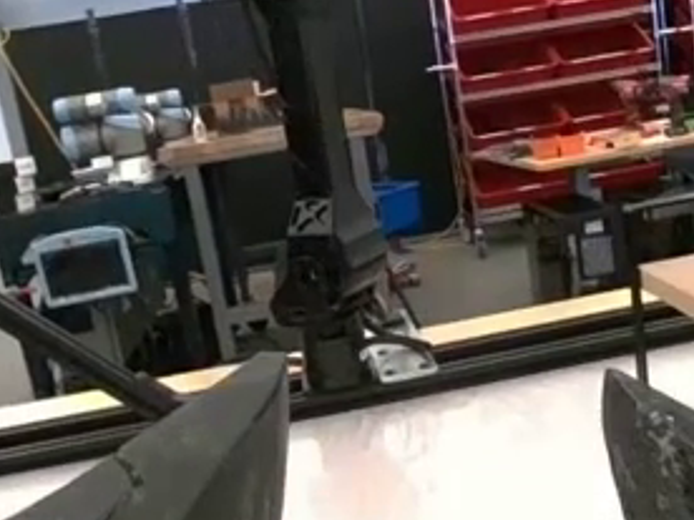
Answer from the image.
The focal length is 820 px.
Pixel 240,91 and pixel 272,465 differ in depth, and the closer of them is pixel 272,465.
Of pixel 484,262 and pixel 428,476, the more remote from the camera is pixel 484,262.
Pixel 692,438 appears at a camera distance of 0.081 m.
